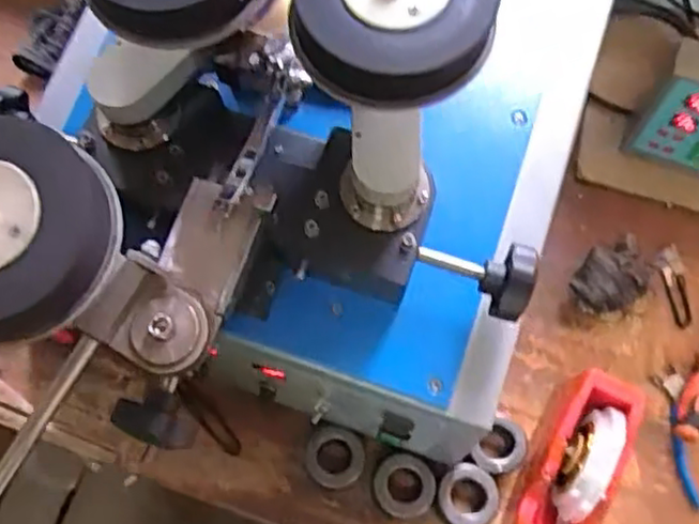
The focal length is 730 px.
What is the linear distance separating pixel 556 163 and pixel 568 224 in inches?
8.22

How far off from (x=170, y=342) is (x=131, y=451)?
0.32m

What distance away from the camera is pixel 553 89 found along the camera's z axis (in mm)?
711

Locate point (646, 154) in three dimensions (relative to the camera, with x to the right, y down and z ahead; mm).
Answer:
(366, -133, 928)

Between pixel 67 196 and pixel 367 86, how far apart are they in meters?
0.20

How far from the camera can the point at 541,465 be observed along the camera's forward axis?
0.71m

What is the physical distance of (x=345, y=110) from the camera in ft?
2.29

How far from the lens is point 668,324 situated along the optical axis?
852mm

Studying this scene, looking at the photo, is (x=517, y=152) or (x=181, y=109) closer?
(x=181, y=109)

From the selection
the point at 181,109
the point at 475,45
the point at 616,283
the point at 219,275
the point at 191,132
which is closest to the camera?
the point at 475,45

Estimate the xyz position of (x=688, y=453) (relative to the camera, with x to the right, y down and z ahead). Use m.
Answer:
(0.359, 0.204, 0.797)

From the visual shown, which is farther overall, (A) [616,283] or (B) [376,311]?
(A) [616,283]

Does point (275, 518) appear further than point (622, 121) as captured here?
No

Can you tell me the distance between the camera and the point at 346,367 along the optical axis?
0.62 metres

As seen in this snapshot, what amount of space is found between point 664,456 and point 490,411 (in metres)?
0.29

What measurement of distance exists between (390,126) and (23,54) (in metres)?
0.62

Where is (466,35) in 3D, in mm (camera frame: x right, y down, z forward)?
(72, -140, 456)

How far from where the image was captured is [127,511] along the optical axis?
1.32 metres

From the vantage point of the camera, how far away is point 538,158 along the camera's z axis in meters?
0.70

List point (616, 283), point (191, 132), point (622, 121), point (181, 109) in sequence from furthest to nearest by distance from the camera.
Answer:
point (622, 121), point (616, 283), point (191, 132), point (181, 109)

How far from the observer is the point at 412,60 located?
456 millimetres

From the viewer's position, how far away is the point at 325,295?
629 millimetres

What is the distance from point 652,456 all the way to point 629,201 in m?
0.31
